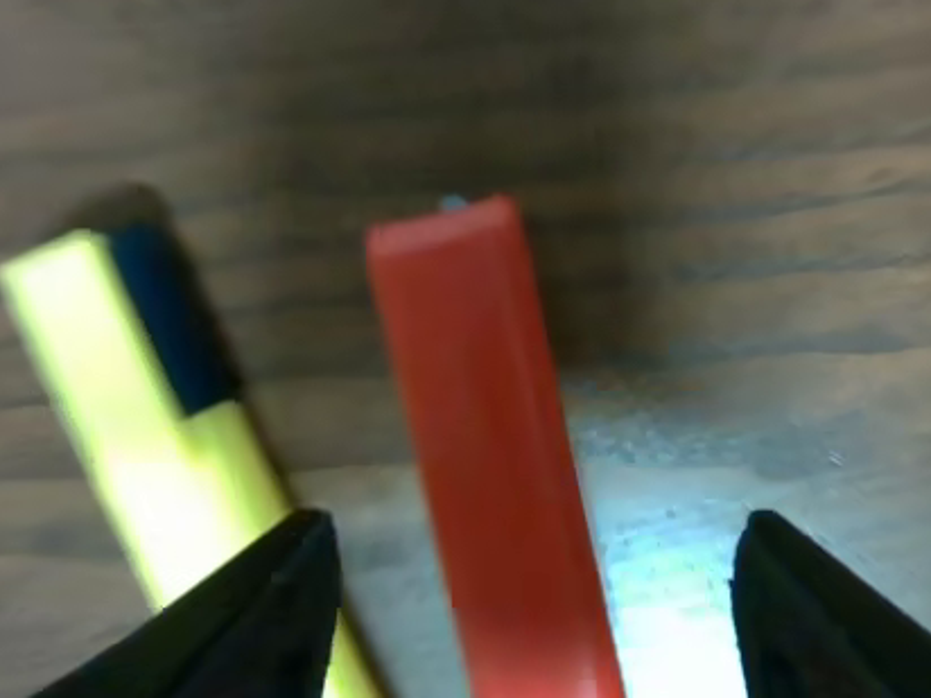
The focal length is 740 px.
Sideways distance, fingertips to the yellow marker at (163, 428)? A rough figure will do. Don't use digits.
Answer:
Six centimetres left
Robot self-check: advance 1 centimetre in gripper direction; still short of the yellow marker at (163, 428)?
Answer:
Yes
